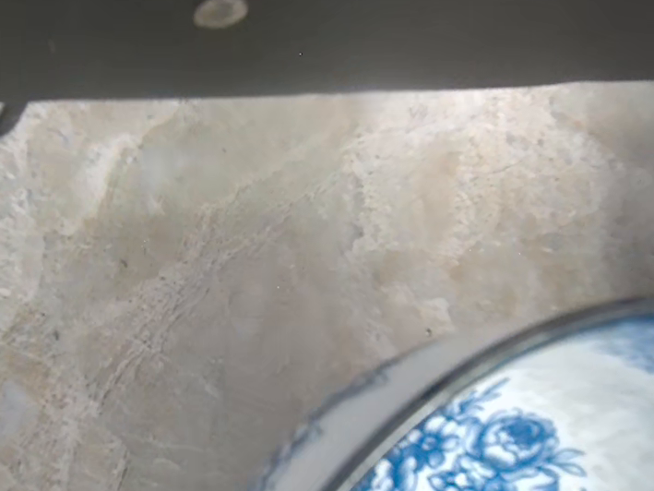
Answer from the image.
Less than 30 centimetres from the camera: is that where the spot at (82, 273) is? Answer yes or no. Yes
Which is the closer of the two, the spot at (128, 487) or the spot at (251, 24)? The spot at (251, 24), I think.
depth check: the spot at (208, 114) vs the spot at (243, 24), which is farther Looks like the spot at (208, 114).
Could you estimate how far the spot at (276, 117) is from the camera? Use centimetres. Round it. 16 centimetres or so.
